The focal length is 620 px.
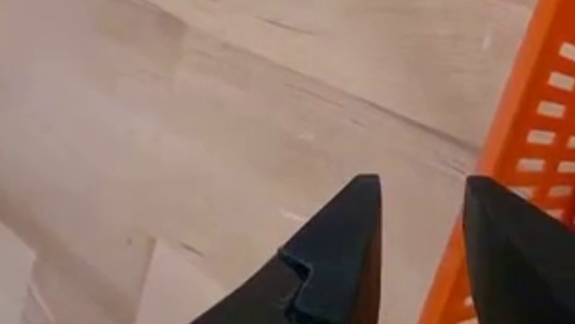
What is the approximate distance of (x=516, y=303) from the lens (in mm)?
80

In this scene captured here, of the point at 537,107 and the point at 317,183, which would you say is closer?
the point at 537,107

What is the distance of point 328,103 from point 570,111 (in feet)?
0.322

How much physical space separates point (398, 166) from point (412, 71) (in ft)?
0.107

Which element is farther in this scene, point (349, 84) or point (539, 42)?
point (349, 84)

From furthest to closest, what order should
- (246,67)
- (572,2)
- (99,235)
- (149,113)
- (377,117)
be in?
(99,235) > (149,113) > (246,67) > (377,117) > (572,2)

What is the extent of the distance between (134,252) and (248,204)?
71 millimetres

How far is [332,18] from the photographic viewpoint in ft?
0.734

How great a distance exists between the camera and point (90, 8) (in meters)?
0.312

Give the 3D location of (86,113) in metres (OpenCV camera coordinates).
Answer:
(-0.096, -0.025, 0.314)

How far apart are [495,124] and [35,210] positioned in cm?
27.5

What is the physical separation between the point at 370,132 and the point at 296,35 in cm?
5.0

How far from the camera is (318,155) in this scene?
22.9cm

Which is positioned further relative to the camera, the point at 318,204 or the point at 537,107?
the point at 318,204

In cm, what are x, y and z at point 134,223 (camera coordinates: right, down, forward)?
(-6.7, 2.7, 29.3)

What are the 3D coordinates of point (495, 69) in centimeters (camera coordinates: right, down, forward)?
(6.6, -2.9, 18.5)

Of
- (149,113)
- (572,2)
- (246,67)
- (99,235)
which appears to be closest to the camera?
(572,2)

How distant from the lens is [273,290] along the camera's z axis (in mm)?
67

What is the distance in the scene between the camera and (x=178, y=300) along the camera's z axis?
27.6 centimetres

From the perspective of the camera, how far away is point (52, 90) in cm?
33.2

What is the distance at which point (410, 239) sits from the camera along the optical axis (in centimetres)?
20.6

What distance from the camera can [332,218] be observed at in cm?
8.6

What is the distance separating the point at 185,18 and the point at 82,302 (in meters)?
0.145
